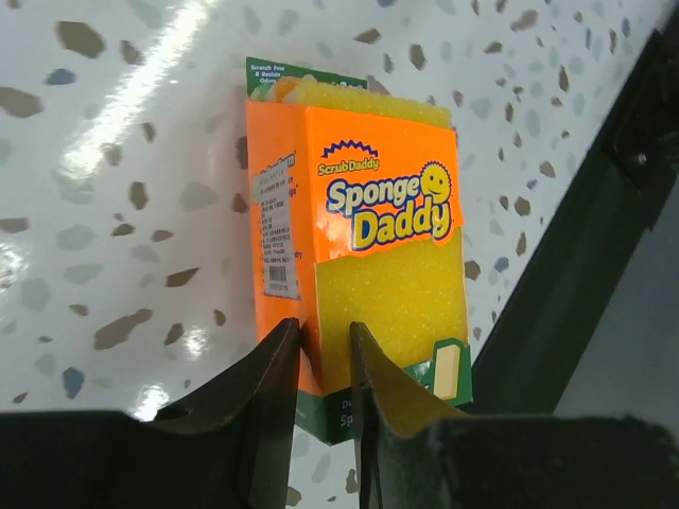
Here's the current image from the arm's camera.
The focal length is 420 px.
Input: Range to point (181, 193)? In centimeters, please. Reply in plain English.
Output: That's 21.7 centimeters.
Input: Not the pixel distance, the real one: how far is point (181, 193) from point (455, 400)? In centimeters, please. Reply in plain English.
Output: Estimated: 16.7 centimeters.
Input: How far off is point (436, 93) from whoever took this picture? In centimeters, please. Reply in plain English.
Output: The camera is 28.2 centimeters from point (436, 93).
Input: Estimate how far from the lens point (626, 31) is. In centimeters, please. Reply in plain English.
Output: Point (626, 31) sits about 36.5 centimeters away.
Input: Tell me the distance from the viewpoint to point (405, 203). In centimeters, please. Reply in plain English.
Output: Its depth is about 15.4 centimeters.
